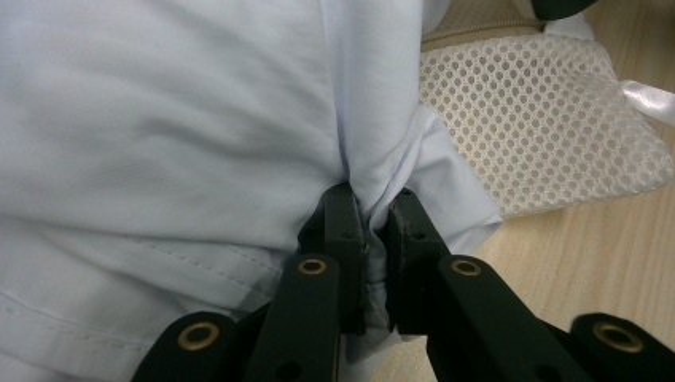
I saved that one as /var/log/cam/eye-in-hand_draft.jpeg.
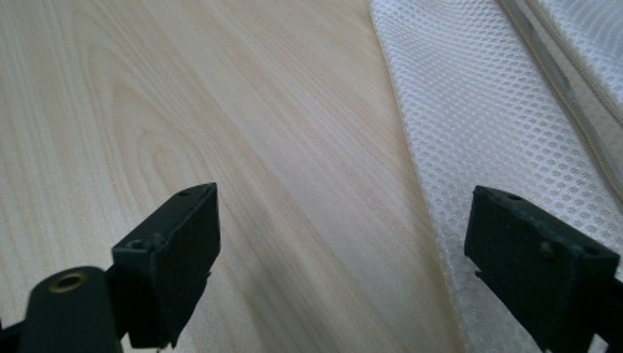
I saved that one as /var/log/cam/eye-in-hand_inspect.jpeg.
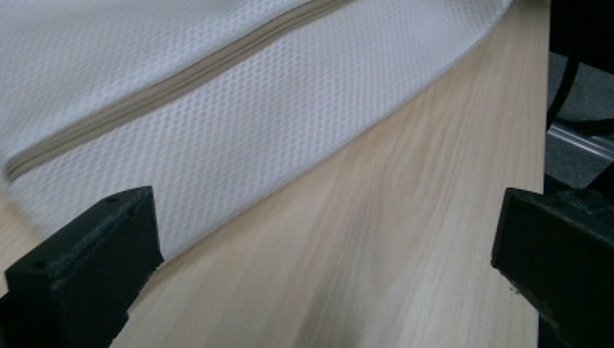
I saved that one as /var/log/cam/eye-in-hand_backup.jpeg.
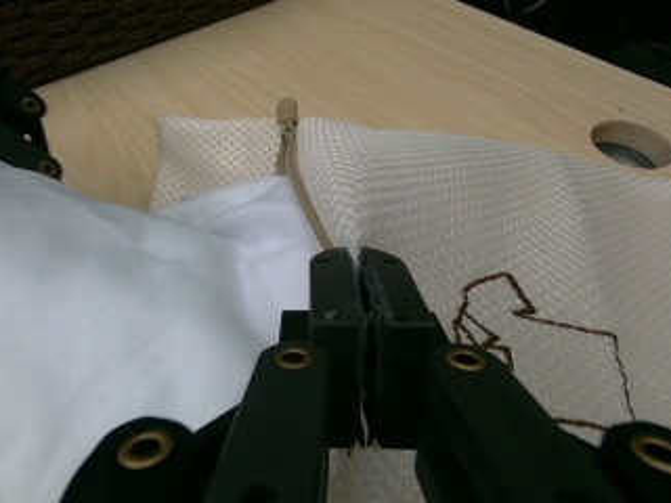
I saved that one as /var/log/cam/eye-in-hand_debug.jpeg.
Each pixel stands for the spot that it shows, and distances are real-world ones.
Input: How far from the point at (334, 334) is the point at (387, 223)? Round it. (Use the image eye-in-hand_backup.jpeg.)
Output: 6 cm.
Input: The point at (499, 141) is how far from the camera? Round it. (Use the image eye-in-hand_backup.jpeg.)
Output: 21 cm.
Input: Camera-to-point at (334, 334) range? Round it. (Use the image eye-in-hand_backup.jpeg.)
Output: 14 cm.
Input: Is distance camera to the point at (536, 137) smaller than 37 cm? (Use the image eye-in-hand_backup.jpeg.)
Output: Yes.
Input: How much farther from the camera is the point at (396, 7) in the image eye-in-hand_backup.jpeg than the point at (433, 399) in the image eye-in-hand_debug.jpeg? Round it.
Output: 15 cm.
